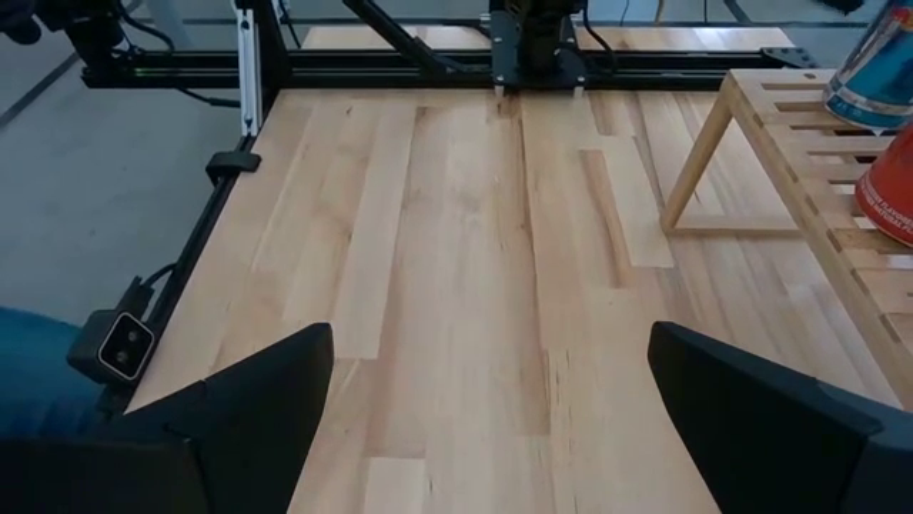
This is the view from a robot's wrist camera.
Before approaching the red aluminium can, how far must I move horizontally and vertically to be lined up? Correction is 212 mm to the right and 10 mm up.
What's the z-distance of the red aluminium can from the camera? Roughly 235 mm.
